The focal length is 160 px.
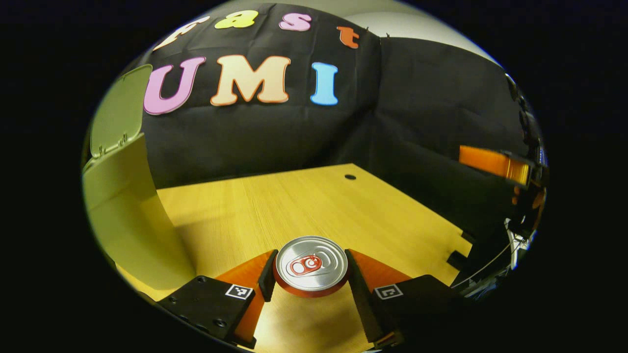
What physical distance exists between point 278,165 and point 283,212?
42.6cm

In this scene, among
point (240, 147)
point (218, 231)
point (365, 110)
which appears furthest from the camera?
point (365, 110)

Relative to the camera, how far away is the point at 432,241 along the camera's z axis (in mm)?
286

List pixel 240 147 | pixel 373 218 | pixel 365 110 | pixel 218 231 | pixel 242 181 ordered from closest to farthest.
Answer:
pixel 218 231
pixel 373 218
pixel 242 181
pixel 240 147
pixel 365 110

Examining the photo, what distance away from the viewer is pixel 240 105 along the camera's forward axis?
533 millimetres

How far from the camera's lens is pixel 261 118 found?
1.985 feet

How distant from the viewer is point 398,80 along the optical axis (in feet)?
2.064

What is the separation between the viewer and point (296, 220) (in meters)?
0.355

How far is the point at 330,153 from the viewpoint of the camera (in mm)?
851

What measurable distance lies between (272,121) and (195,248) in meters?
0.618

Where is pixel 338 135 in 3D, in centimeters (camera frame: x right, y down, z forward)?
(13.2, -26.4, 81.1)

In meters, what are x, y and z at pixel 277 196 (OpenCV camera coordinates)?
(-0.106, 0.060, 0.436)

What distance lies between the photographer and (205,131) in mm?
508

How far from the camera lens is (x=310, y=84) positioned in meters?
0.628

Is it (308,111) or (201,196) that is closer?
(201,196)

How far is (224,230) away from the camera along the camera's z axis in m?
0.292

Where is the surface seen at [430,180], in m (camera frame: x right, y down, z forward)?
(0.626, 0.016, 0.668)

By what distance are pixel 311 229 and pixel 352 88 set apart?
802mm

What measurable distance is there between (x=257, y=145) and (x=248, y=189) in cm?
29.5

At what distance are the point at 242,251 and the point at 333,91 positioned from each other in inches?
33.24

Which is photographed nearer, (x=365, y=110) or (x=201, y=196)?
(x=201, y=196)

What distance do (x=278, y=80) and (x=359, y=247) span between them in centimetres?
76.4

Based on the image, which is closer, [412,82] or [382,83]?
[412,82]
